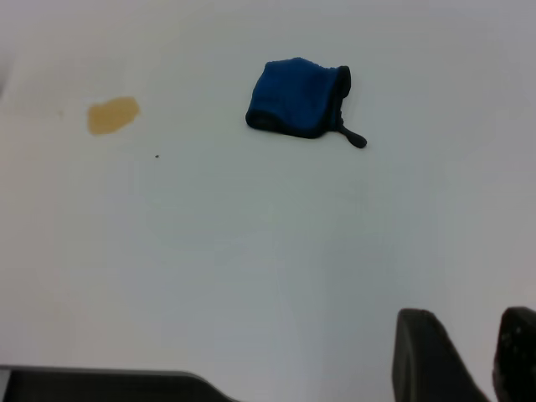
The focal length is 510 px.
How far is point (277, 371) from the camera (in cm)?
45.8
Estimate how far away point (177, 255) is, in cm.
53.0
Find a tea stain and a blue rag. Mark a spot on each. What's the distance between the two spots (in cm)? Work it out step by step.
Tea stain: pixel (113, 114), depth ≈ 64.4 cm
Blue rag: pixel (299, 98), depth ≈ 62.4 cm
Difference in the image plane ≈ 23.3 cm
Depth difference = 64.4 - 62.4 = 2.0 cm
Straight-line distance = √(difference in the image plane² + depth difference²) = √(23.3² + 2.0²) = 23.4 cm
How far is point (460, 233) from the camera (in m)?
0.52
